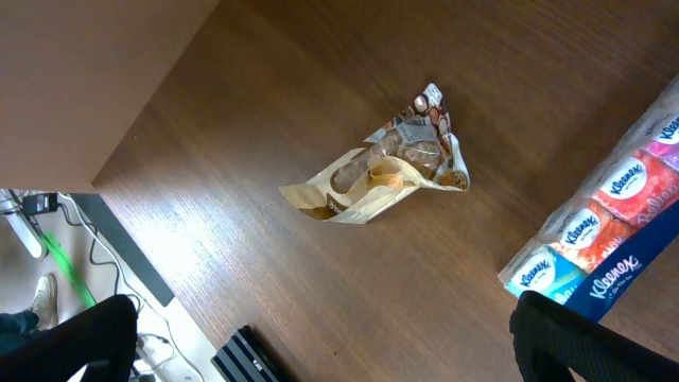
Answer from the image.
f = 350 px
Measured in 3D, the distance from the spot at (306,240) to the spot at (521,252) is 0.244 m.
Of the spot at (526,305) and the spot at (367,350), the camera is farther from the spot at (367,350).
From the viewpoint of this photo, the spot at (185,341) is 1.578 m away.
